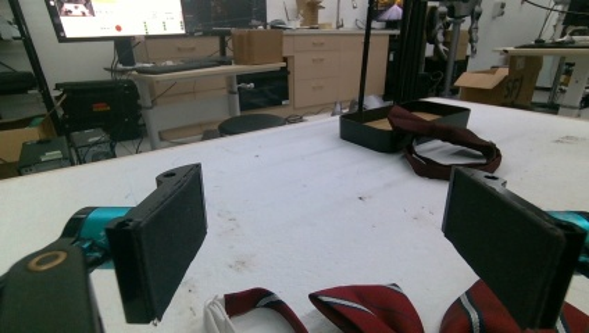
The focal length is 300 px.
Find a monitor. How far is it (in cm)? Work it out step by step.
Location: (114, 15)
Edges: (52, 20), (182, 20)
Size in pixels = 182 − 52 = 130 px
True size ≈ 57.4 cm
Distance = focal length × true size ÷ size in pixels = 300 × 57.4 ÷ 130 = 132.5 cm
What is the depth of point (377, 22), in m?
3.502
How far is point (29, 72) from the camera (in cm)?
219.1
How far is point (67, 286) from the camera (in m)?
0.053
